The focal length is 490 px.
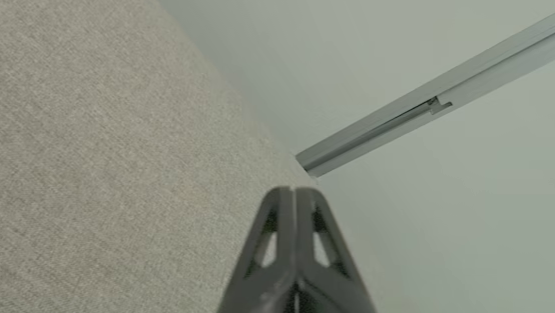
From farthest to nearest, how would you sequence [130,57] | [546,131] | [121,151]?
[546,131]
[130,57]
[121,151]

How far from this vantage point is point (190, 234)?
0.281 m

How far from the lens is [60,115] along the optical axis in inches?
9.70

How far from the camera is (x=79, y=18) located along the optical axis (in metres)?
0.303

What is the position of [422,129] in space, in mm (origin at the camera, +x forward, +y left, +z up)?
(806, -245, 46)

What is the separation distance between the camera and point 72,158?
239mm

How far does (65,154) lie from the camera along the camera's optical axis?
0.776ft

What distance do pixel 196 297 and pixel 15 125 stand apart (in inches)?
4.76

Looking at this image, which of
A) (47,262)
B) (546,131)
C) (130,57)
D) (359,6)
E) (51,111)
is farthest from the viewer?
(546,131)

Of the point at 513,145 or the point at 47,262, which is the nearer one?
the point at 47,262

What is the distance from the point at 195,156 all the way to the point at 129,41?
0.090 meters

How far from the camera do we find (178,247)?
26.8cm

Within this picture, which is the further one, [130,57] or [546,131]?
[546,131]

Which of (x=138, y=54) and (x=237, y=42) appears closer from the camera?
(x=138, y=54)

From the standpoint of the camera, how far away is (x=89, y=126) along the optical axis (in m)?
0.259

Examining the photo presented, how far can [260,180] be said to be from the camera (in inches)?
15.46

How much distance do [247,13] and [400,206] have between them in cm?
44.9

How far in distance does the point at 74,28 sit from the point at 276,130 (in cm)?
54.2

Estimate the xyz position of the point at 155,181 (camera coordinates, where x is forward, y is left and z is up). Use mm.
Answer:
(280, 68, -14)

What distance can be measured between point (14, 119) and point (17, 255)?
0.065 meters

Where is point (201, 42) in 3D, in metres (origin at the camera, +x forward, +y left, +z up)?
(0.740, 0.113, 0.171)

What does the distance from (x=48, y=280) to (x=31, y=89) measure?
0.096 meters

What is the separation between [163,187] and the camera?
0.284 metres
